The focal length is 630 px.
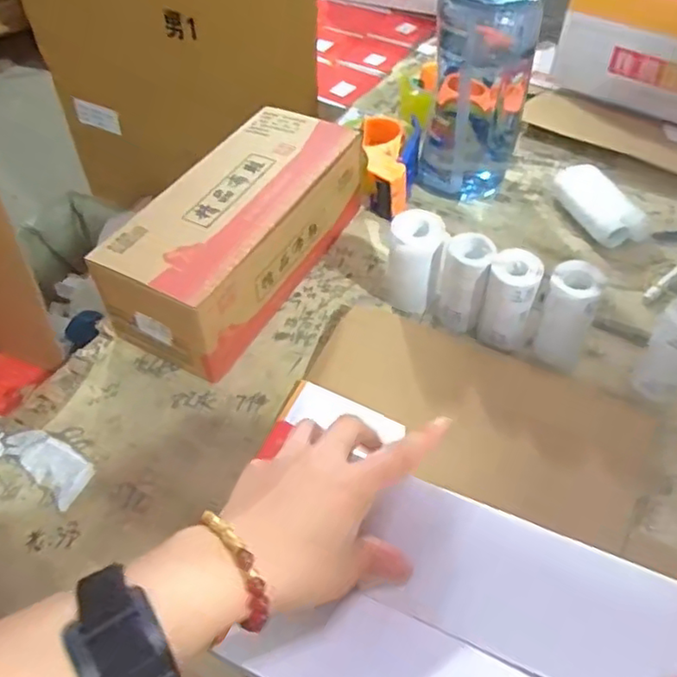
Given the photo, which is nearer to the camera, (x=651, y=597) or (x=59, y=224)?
(x=651, y=597)

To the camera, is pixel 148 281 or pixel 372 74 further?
pixel 372 74

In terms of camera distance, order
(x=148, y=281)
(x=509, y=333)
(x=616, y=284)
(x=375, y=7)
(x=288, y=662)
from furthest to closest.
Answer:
(x=375, y=7) → (x=616, y=284) → (x=509, y=333) → (x=148, y=281) → (x=288, y=662)

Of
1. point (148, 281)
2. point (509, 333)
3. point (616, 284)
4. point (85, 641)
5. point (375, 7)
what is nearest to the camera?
point (85, 641)

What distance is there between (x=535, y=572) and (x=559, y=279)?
0.287m

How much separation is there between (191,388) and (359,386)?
0.162m

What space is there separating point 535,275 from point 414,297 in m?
0.129

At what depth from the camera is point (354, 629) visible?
1.144 feet

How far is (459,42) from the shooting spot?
68.9 cm

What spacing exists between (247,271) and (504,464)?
0.280m

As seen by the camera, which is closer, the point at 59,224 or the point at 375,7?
the point at 59,224

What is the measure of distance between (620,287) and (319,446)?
1.510 ft

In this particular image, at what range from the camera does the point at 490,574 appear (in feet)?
1.191

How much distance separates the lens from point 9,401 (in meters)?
0.666

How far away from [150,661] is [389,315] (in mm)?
401

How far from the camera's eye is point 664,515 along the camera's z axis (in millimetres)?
517

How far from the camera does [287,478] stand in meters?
0.336

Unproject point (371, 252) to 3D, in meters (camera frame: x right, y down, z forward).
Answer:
(0.039, -0.103, 0.735)

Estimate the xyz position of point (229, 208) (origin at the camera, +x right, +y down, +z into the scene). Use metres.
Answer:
(-0.108, -0.130, 0.611)

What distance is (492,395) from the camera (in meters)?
0.577

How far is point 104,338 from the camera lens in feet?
2.099

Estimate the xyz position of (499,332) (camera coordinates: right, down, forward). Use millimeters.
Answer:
(152, -6, 599)

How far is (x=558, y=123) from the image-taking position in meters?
0.892
